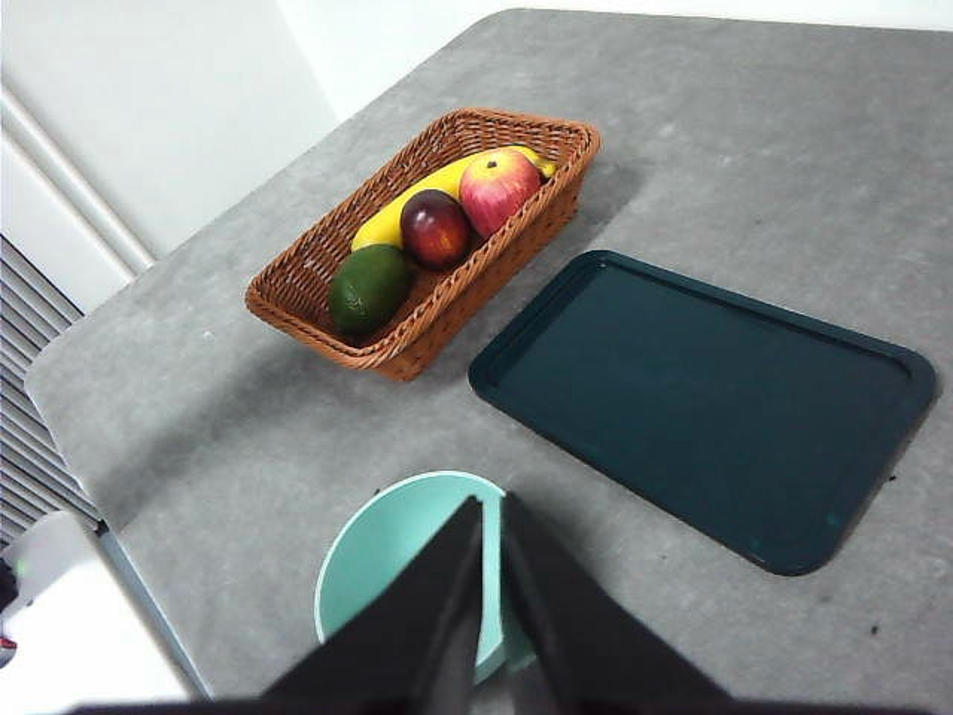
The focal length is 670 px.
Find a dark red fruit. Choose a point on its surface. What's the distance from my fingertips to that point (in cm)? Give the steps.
Where the fingertips would meet: pixel (493, 516), depth ≈ 12.3 cm
Dark red fruit: pixel (435, 227), depth ≈ 55.1 cm
Ahead = object depth - fingertip depth = 55.1 - 12.3 = 42.8 cm
Right of the fingertips ≈ -4.4 cm
Down from the fingertips ≈ -13.5 cm
Straight-line distance = sqrt(ahead^2 + right^2 + down^2) = sqrt(42.8^2 + (-4.4)^2 + (-13.5)^2) = 45.1 cm
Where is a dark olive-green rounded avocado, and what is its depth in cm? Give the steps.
Pixel: (368, 288)
Edge pixels: (338, 267), (395, 312)
Size in pixels = sqrt((395 - 338)^2 + (312 - 267)^2) = 73 px
True size ≈ 6.0 cm
Distance = focal length * true size / size in pixels = 670 * 6.0 / 73 = 55.1 cm
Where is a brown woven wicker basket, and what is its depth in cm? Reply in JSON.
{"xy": [507, 261], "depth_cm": 54.0}
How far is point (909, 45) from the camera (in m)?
0.609
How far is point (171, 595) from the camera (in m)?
0.460
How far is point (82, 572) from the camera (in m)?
0.496
